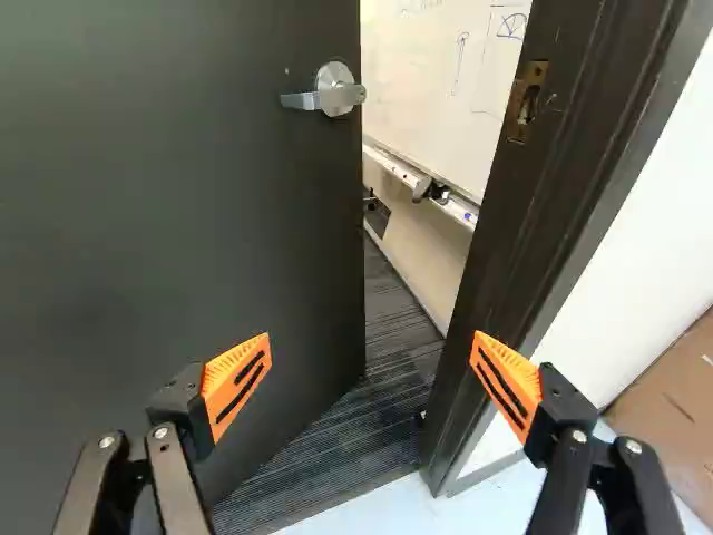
Q: From this vantage point, how far off is the door at (168, 223)?
A: Depth: 15.7 in.
Q: What's the distance to the brass strike plate at (529, 103) from the camera position?
A: 10.5 in, roughly.
Q: Measure how much further back the whiteboard at (429, 57) is relative to the lever handle at (324, 99).
A: 17.9 in behind.
Q: Need to know the nearer one: point (185, 196) or point (426, 280).
A: Point (185, 196) sits closer.
Q: I want to know how far point (344, 454) is from the camera.
A: Estimated at 37.0 in.
Q: Guess how far point (587, 503) is from the lens.
A: Point (587, 503) sits about 31.9 in away.
Q: What depth does the camera see point (349, 49) at?
A: I'd estimate 18.5 in.
